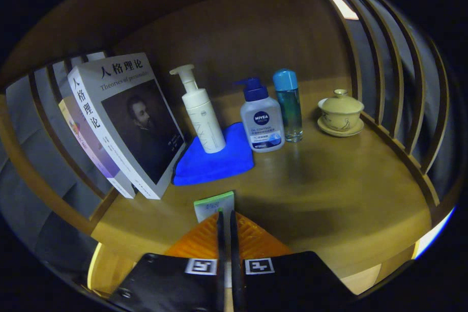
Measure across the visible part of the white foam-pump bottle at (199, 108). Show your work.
True size ≈ 4.3 cm
Opposite edges: (187, 114), (211, 103)
Size in the image = √((211 − 187)² + (114 − 103)²) = 26 px
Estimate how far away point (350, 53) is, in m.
0.205
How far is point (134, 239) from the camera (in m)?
0.182
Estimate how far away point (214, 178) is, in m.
0.251
